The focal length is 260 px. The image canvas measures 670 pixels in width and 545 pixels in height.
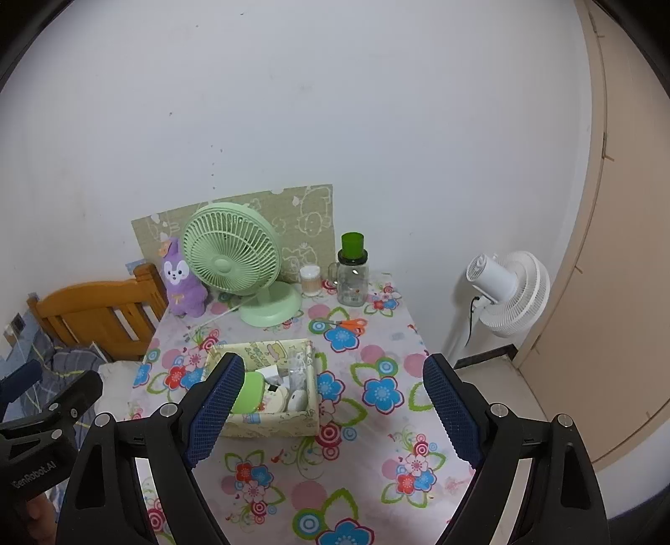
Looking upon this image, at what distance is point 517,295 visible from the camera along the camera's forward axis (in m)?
0.64

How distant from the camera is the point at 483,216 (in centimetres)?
73.1

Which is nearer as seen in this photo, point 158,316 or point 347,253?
point 347,253

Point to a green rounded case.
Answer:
[247,392]

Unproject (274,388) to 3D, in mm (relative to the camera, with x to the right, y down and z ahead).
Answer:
(-106, 185, 435)

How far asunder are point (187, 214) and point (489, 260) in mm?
869

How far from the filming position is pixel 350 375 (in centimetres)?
50.8

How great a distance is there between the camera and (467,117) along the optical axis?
533 mm

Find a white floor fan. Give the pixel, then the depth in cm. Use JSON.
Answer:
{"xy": [509, 289], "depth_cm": 65.8}

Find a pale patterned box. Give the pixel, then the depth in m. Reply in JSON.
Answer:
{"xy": [268, 426], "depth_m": 0.355}

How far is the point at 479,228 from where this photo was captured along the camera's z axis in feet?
2.48

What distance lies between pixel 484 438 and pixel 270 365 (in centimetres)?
47.3

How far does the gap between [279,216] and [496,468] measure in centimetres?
68.3

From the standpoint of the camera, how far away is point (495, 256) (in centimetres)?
69.1

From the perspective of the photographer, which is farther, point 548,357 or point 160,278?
point 548,357

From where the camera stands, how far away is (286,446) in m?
0.39

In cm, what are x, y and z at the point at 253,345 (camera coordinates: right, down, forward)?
(-15.0, 11.0, 46.1)

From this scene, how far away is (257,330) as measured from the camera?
62.1cm

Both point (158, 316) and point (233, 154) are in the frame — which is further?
point (158, 316)

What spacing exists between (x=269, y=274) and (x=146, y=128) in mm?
524
